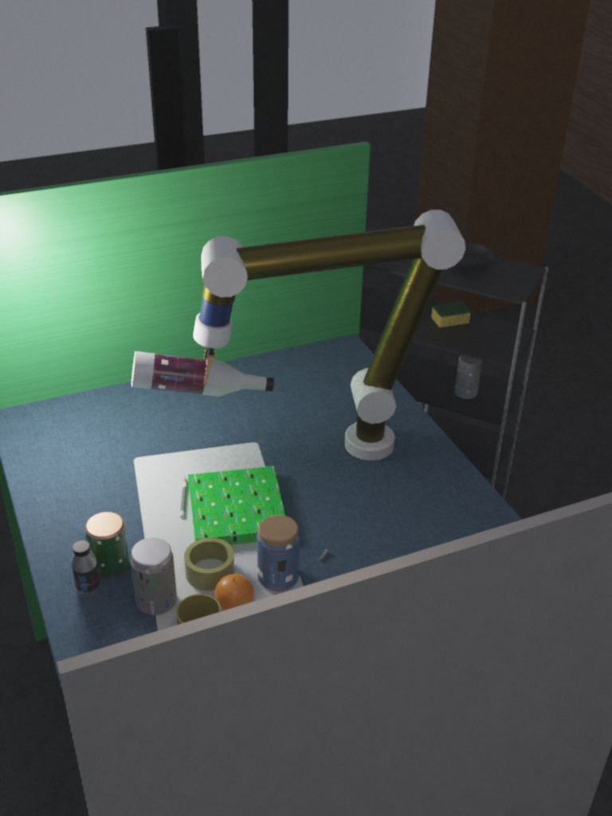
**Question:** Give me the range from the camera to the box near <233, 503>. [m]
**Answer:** I'd estimate 1.97 m.

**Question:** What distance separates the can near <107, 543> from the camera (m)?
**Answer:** The can near <107, 543> sits about 1.77 m away.

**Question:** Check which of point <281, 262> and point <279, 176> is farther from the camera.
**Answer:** Point <279, 176> is deeper.

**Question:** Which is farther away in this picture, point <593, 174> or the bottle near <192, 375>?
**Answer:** Point <593, 174> is farther.

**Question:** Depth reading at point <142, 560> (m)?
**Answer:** It's roughly 1.68 m from the lens.

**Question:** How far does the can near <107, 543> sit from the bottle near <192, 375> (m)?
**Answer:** About 0.41 m, straight-line.

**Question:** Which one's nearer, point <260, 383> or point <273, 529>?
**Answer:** Looks like point <273, 529>.

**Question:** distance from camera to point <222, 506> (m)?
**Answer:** Looks like 1.96 m.

